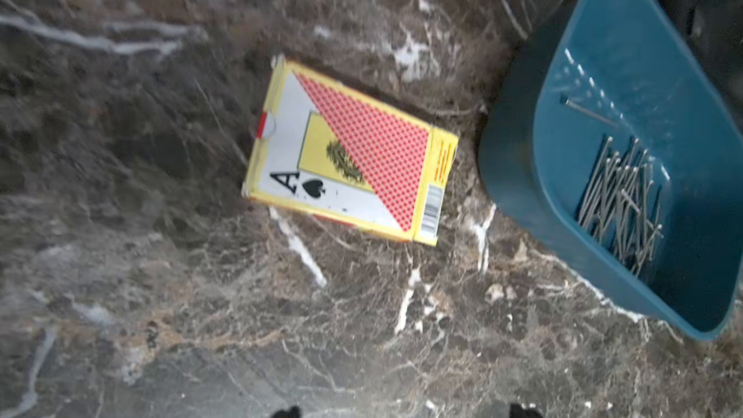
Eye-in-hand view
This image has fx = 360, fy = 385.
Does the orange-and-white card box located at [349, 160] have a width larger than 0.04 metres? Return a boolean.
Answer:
True
